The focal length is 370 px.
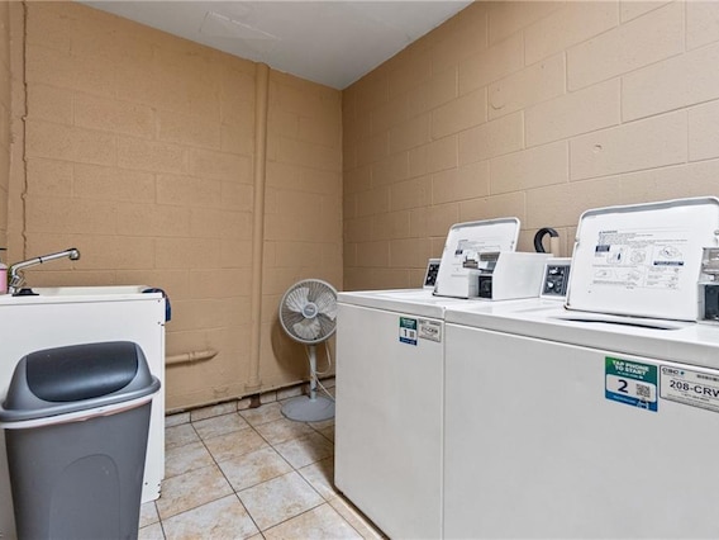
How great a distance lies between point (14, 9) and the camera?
2013 millimetres

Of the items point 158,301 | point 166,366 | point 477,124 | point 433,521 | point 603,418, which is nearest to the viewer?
point 603,418

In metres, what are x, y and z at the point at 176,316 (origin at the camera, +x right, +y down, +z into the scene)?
(-1.22, 0.31, 2.49)

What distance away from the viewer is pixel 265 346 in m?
2.87

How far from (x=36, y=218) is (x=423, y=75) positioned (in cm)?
243

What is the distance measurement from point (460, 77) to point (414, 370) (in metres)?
1.73

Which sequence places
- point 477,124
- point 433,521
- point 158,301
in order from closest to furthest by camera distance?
point 433,521 → point 158,301 → point 477,124

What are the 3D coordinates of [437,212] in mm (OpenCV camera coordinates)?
(484, -358, 2306)

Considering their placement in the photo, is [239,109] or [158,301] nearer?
[158,301]

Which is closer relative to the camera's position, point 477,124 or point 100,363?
point 100,363

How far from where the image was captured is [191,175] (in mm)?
2542

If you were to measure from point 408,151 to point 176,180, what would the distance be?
1.56 metres

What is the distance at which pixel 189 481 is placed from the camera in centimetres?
187

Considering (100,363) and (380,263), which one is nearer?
(100,363)

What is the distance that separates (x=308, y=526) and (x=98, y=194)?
2149 mm

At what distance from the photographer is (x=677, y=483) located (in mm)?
726

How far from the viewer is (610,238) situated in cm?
136

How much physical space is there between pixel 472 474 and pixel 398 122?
2217 mm

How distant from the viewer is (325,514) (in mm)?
1624

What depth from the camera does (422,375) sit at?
1.30 meters

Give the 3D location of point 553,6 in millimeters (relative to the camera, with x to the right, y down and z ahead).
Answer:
(903, -1220, 1719)

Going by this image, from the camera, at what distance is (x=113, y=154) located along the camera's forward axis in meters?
2.29

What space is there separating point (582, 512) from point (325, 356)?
2375 mm
